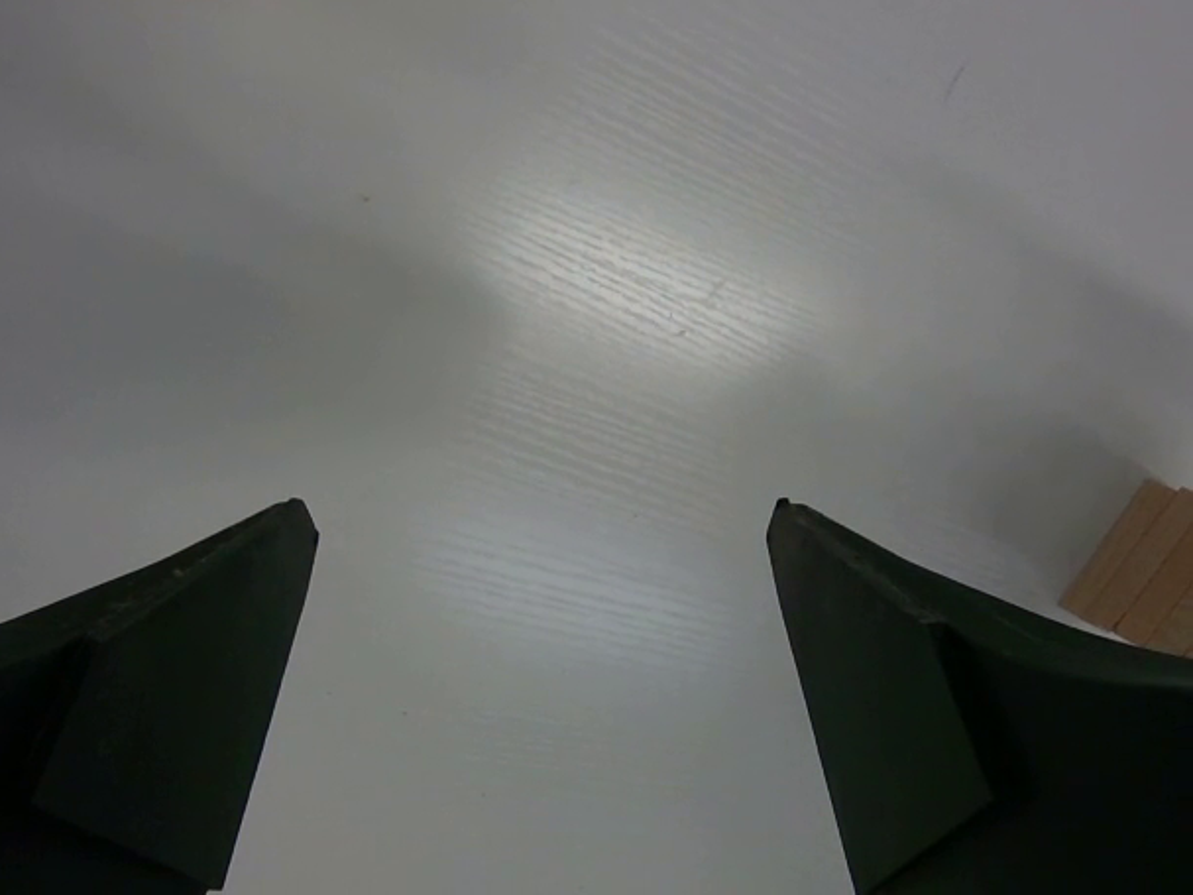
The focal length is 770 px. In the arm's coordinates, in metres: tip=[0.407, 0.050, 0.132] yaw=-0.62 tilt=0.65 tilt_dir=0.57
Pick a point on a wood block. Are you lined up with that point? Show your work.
Wood block: pixel (1150, 496)
Going straight down, the gripper lands at: (454, 384)
Gap right in the picture ~ 0.325 m
Gap up in the picture ~ -0.076 m
Picture right, in the arm's axes = (cos(yaw), sin(yaw)) = (cos(-0.62), sin(-0.62)) = (0.814, -0.581)
Picture up, in the arm's axes = (-sin(yaw), cos(yaw)) = (0.581, 0.814)
Move = gap right * picture right + gap up * picture up = 0.325 * (0.814, -0.581) + (-0.076) * (0.581, 0.814) = (0.220, -0.251) m
Target = tip + move = (0.407, 0.050) + (0.220, -0.251) = (0.627, -0.201) m
Length of the move = sqrt(0.220**2 + (-0.251)**2) = 0.334 m
Lined up (within 0.02 m)? 0.334 >= 0.02, so no
